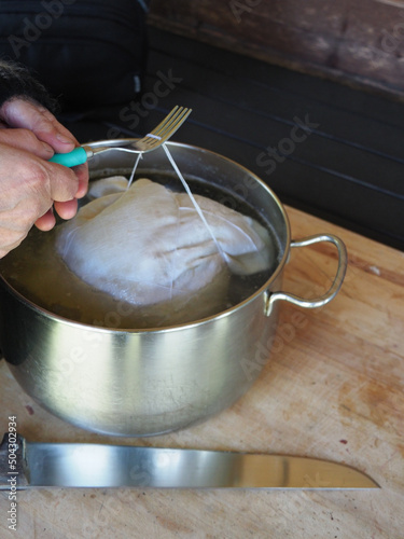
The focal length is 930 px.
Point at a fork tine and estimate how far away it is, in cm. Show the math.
Location: (167, 126)
Edge pixels: (148, 144), (191, 109)
Size in the image = sqrt((191 - 148)**2 + (144 - 109)**2) = 55 px
Physical size ~ 5.0 cm
Depth = focal length * physical size / size in the image = 930 * 5.0 / 55 = 84.5 cm
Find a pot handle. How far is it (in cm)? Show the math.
Location: (333, 287)
Edge pixels: (268, 315), (344, 244)
Size in the image = sqrt((344 - 268)**2 + (315 - 244)**2) = 104 px
Physical size ~ 8.7 cm
Depth = focal length * physical size / size in the image = 930 * 8.7 / 104 = 77.8 cm
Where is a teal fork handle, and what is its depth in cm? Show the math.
Location: (70, 157)
Edge pixels: (50, 161), (86, 155)
Size in the image = sqrt((86 - 50)**2 + (161 - 155)**2) = 36 px
Physical size ~ 3.0 cm
Depth = focal length * physical size / size in the image = 930 * 3.0 / 36 = 77.5 cm
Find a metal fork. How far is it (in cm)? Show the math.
Location: (130, 146)
Edge pixels: (50, 161), (190, 113)
Size in the image = sqrt((190 - 50)**2 + (161 - 113)**2) = 148 px
Physical size ~ 13.3 cm
Depth = focal length * physical size / size in the image = 930 * 13.3 / 148 = 83.6 cm
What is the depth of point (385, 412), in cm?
82.5
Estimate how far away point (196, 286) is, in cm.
81.3
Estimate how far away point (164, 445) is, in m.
0.783
